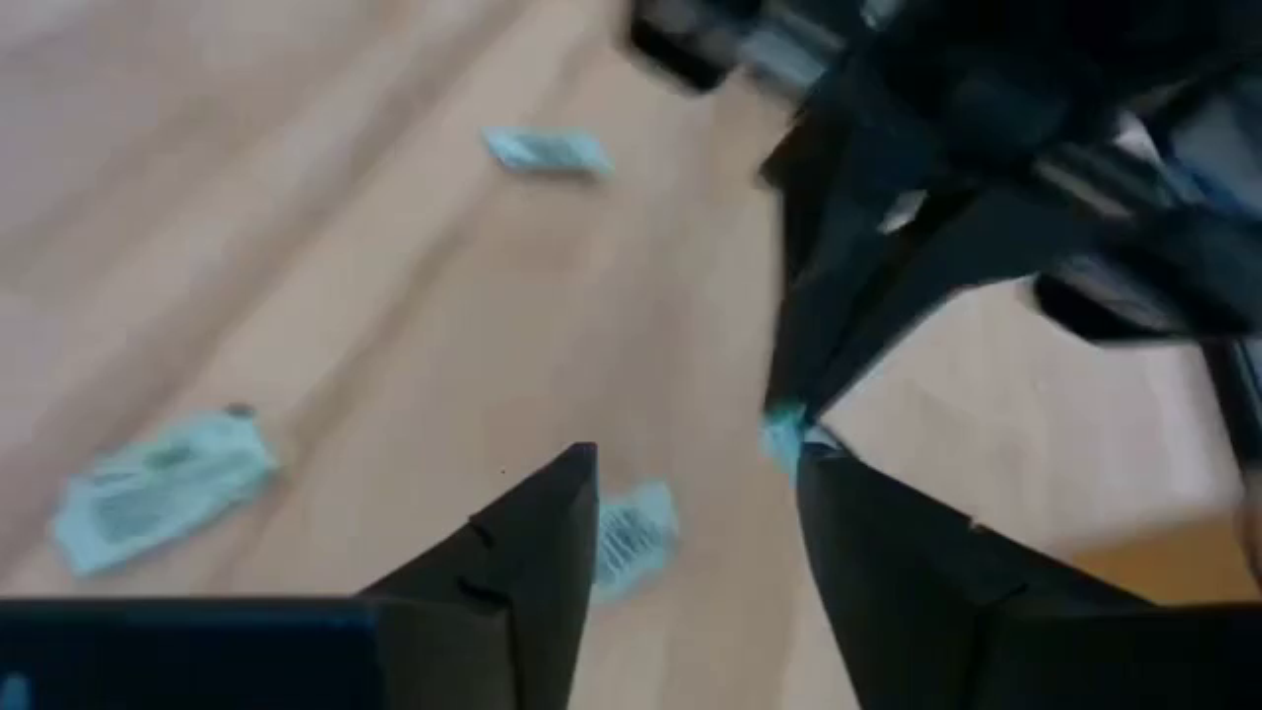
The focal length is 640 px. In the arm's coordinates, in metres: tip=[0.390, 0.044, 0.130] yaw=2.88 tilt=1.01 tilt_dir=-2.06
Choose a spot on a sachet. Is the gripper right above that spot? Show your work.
Sachet: pixel (635, 533)
Where the gripper would land: (527, 626)
Error right in the image ≈ 0.037 m
Error up in the image ≈ 0.036 m
Image right, in the arm's axes = (cos(yaw), sin(yaw)) = (cos(2.88), sin(2.88)) = (-0.966, 0.259)
Image up, in the arm's axes = (-sin(yaw), cos(yaw)) = (-0.259, -0.966)
Move = error right · image right + error up · image up = 0.037 · (-0.966, 0.259) + 0.036 · (-0.259, -0.966) = (-0.045, -0.025) m
Target = tip + move = (0.390, 0.044) + (-0.045, -0.025) = (0.345, 0.019) m
Length of the move = √((-0.045)² + (-0.025)²) = 0.051 m
Lined up (within 0.02 m)? 0.051 ≥ 0.02, so no
